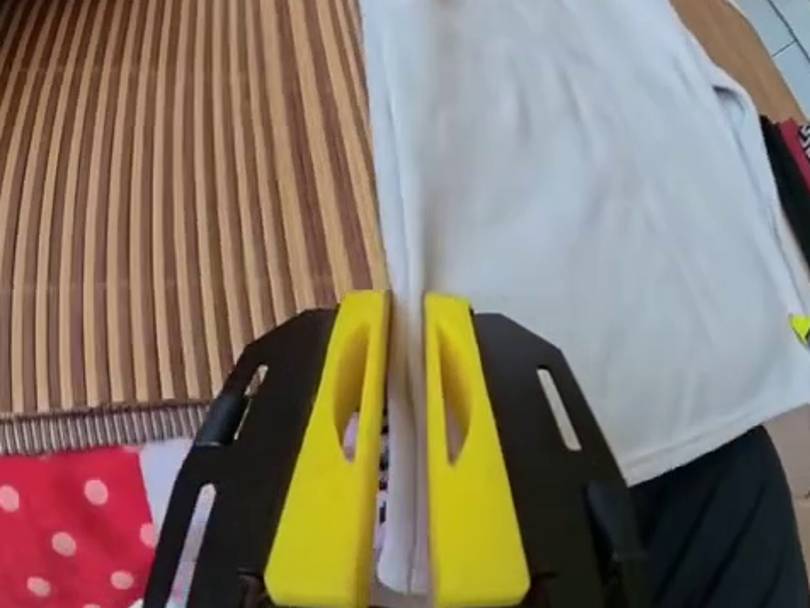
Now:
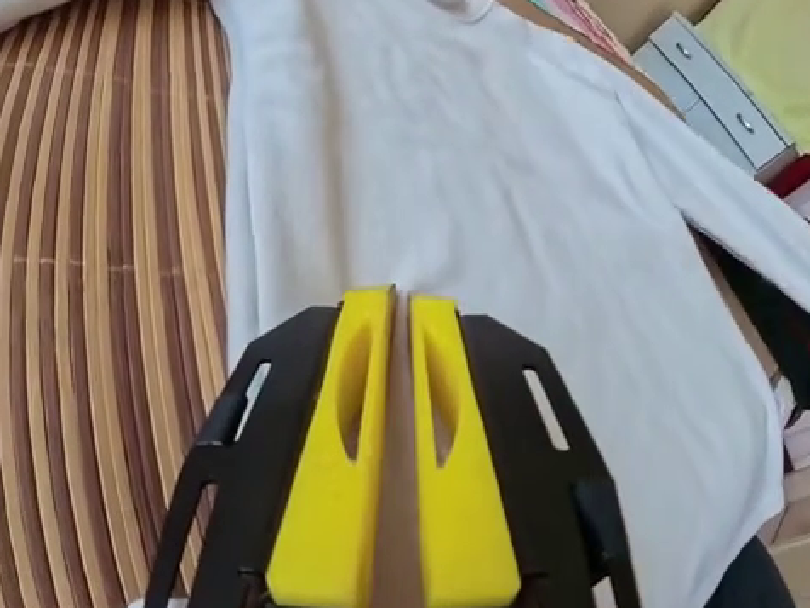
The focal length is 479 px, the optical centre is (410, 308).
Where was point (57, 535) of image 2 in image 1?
[246, 273]
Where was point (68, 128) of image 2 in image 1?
[243, 15]
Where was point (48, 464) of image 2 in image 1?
[242, 228]
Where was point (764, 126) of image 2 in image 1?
out of view
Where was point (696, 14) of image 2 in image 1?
out of view
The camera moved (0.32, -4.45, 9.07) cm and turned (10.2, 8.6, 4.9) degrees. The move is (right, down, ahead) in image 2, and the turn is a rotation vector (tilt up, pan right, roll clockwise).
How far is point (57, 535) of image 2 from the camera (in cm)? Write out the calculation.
Same point in image 1: (246, 273)
Lens distortion: too large to triangulate
Estimated depth: about 12.4 cm
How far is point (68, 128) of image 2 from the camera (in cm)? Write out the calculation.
Same point in image 1: (243, 15)
Lens distortion: too large to triangulate
Estimated depth: about 19.8 cm
